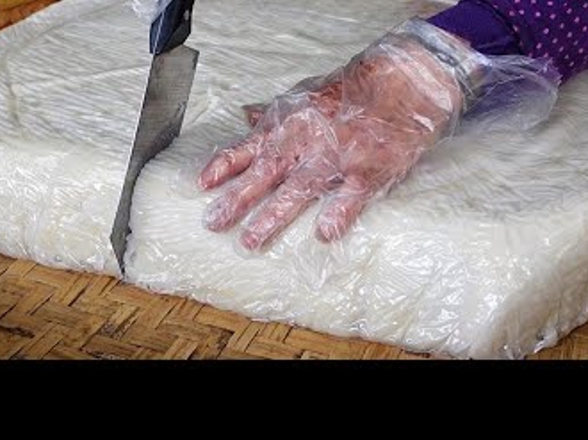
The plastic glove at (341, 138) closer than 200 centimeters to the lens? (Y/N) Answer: Y
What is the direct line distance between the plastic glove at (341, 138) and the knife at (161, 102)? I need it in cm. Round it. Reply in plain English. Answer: The straight-line distance between the plastic glove at (341, 138) and the knife at (161, 102) is 15 centimeters.
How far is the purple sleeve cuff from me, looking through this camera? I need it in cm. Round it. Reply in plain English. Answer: The camera sees the purple sleeve cuff at a depth of 104 centimeters.
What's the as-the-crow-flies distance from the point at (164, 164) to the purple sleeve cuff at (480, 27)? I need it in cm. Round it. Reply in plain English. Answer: Measured point to point, the point at (164, 164) and the purple sleeve cuff at (480, 27) are 26 centimeters apart.
